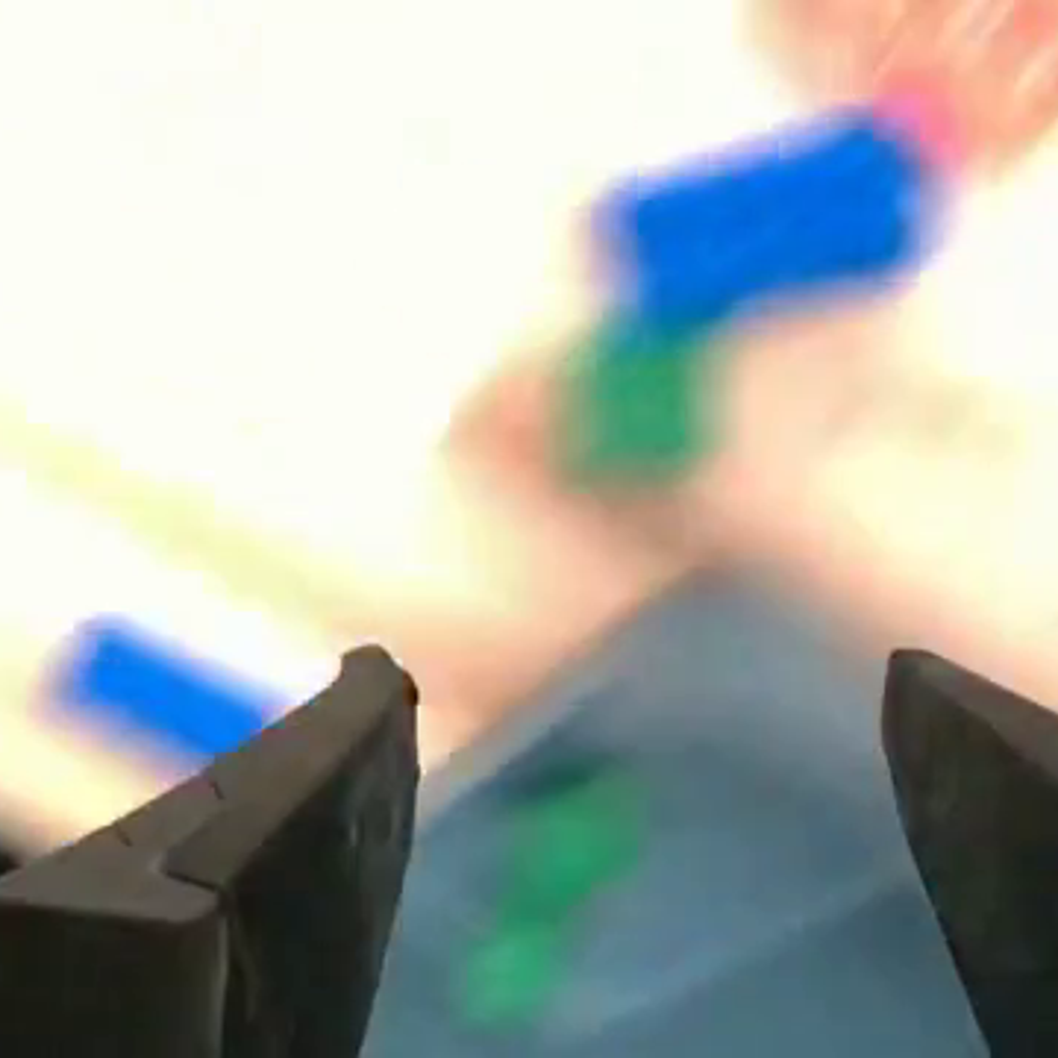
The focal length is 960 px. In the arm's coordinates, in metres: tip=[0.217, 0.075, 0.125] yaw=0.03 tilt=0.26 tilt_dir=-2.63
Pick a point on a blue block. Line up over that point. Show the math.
Blue block: at (794, 216)
Spot straight below the gripper: (732, 363)
Gap right in the image ~ 0.011 m
Gap up in the image ~ 0.037 m
Image right, in the arm's axes = (cos(yaw), sin(yaw)) = (cos(0.03), sin(0.03)) = (1.000, 0.030)
Image up, in the arm's axes = (-sin(yaw), cos(yaw)) = (-0.030, 1.000)
Move = gap right * image right + gap up * image up = 0.011 * (1.000, 0.030) + 0.037 * (-0.030, 1.000) = (0.010, 0.037) m
New position = tip + move = (0.217, 0.075) + (0.010, 0.037) = (0.227, 0.112) m
Length of the move = sqrt(0.010**2 + 0.037**2) = 0.038 m
Lined up already (within 0.02 m)? 0.038 >= 0.02, so no
